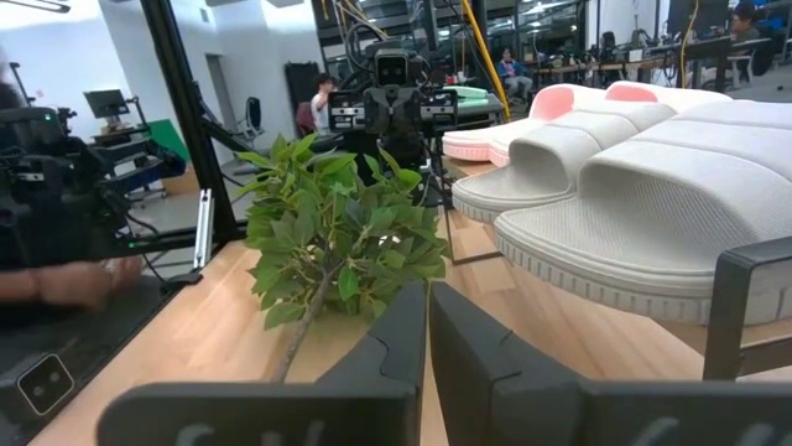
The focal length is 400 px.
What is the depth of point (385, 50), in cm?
58.5
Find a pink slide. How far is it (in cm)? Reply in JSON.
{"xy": [465, 143], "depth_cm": 43.6}
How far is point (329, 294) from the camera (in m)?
0.405
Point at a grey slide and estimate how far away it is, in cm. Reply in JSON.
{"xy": [683, 197], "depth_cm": 15.3}
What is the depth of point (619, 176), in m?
0.186
